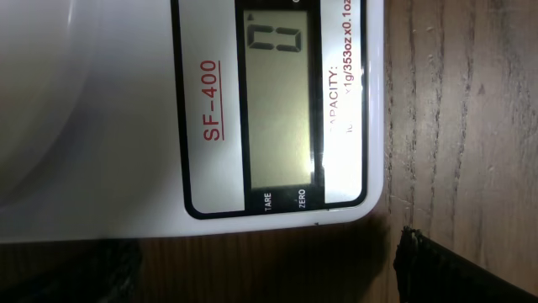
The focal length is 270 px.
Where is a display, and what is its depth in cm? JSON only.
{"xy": [275, 28], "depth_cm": 8.4}
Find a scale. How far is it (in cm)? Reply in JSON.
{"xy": [193, 114], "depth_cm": 8.2}
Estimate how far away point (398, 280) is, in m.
0.10
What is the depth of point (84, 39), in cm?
7.2
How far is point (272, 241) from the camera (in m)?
0.11
